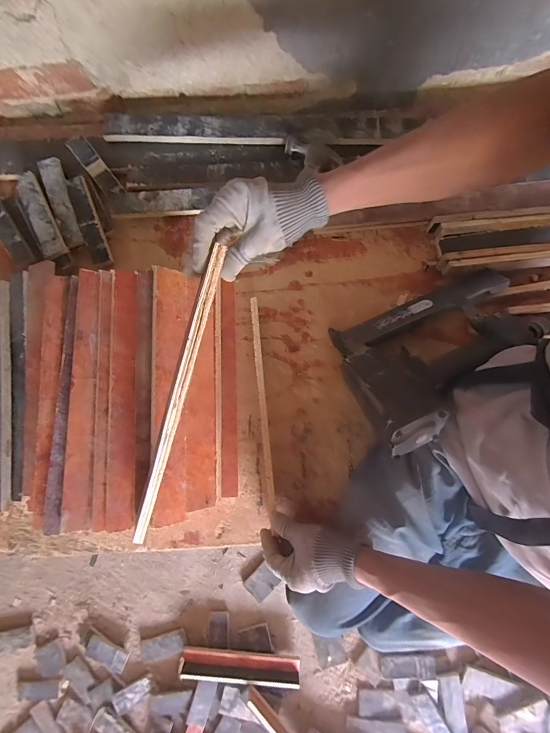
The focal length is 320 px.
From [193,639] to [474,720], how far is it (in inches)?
37.74

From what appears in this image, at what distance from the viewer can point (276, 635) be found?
110.3 cm

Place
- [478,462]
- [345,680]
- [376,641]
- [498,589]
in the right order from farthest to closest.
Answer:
[345,680] > [376,641] > [478,462] > [498,589]

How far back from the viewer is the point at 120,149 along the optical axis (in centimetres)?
59.8

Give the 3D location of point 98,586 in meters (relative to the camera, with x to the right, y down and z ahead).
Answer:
(-0.618, 0.772, 1.131)

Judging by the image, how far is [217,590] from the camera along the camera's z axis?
1126 mm

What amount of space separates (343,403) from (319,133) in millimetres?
510

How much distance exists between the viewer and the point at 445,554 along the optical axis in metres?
0.451

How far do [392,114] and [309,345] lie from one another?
48.5 cm

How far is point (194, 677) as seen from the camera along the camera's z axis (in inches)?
40.59

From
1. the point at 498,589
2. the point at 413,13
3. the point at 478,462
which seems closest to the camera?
the point at 498,589

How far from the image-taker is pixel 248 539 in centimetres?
53.9

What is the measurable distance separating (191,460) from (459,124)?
1.683 ft

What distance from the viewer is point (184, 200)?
0.579 metres

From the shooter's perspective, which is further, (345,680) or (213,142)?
(345,680)

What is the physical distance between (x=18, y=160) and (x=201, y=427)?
0.601 metres

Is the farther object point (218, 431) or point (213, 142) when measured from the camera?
point (213, 142)

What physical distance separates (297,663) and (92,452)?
1.116 meters

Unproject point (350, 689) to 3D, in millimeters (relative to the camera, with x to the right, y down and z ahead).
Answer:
(253, 1087, 1081)

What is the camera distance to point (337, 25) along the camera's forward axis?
52.5 cm

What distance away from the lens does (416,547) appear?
0.444 meters

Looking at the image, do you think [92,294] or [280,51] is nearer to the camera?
[92,294]

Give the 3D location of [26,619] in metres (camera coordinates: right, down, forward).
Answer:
(-0.851, 0.869, 1.105)
